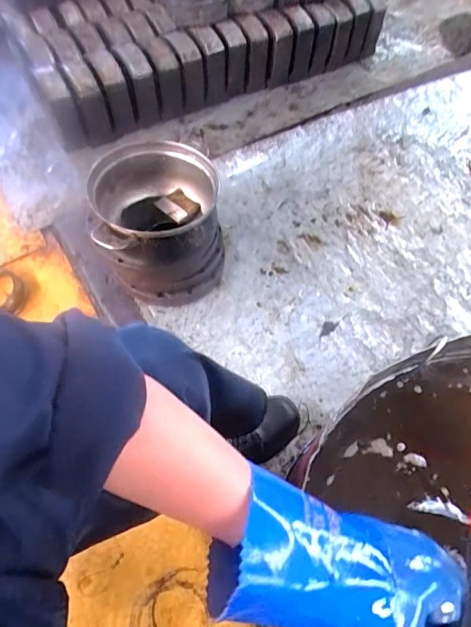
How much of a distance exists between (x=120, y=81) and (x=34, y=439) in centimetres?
120.9

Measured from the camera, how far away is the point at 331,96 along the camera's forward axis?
1373 millimetres

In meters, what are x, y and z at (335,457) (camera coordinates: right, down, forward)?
(0.116, 0.167, 0.491)

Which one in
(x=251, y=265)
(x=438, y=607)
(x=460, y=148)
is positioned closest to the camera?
(x=438, y=607)

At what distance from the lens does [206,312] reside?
0.947 metres

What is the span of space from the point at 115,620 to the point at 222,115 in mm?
1233

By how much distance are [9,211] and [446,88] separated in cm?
132.2

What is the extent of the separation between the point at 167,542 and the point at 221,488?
550 mm

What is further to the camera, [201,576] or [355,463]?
[201,576]

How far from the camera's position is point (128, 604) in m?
0.701

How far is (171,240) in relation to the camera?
72.0 cm

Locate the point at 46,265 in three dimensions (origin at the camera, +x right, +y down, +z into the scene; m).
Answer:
(-0.468, -0.118, 1.051)

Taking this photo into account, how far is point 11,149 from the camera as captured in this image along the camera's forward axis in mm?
1354

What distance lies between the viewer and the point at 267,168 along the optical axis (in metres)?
1.105

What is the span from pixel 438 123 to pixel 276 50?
513 millimetres

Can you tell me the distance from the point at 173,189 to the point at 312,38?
29.85 inches

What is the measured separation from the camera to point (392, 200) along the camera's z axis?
1.099 metres

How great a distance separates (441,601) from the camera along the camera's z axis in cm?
29.0

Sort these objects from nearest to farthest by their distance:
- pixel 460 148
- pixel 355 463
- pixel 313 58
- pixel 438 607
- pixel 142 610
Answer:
pixel 438 607 < pixel 355 463 < pixel 142 610 < pixel 460 148 < pixel 313 58

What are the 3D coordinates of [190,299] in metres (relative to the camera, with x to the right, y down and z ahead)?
(-0.099, -0.032, 0.941)

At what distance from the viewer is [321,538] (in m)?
0.277

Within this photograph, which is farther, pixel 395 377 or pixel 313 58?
pixel 313 58
